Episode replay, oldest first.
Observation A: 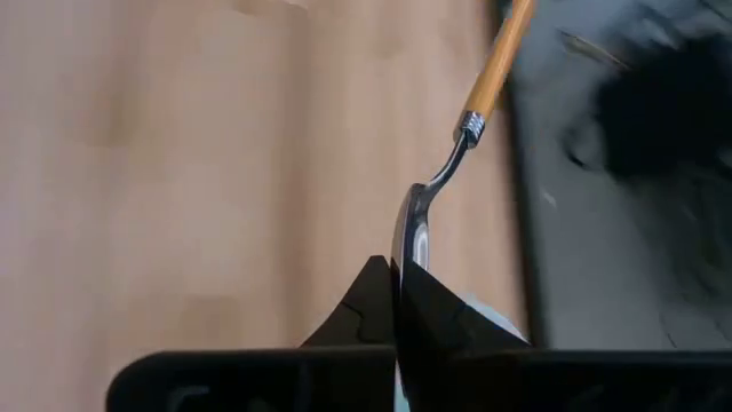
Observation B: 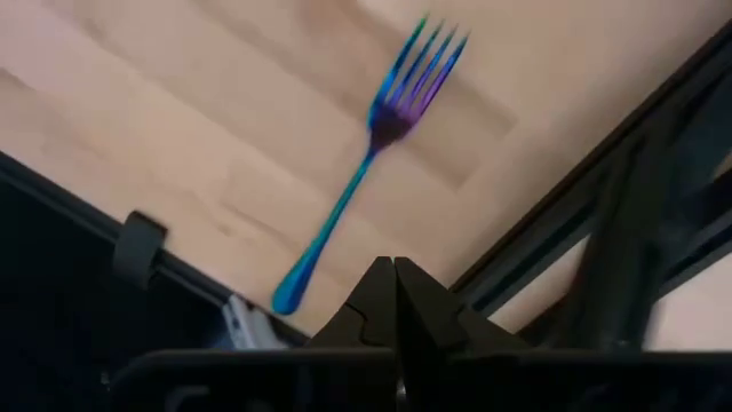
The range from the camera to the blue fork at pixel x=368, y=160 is 19.9 cm.
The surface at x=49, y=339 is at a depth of 29.4 cm.
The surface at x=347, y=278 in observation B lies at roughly 23.8 cm from the camera.
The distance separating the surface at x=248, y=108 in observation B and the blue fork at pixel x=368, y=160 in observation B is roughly 6.9 cm.
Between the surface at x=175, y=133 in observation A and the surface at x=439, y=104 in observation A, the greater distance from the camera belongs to the surface at x=439, y=104 in observation A.
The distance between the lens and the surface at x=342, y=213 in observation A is 33.6 cm.
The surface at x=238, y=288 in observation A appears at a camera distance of 28.0 cm.
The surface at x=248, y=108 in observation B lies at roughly 19.5 cm from the camera.
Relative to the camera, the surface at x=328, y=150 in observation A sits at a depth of 34.3 cm.
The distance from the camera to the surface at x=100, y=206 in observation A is 25.0 cm.
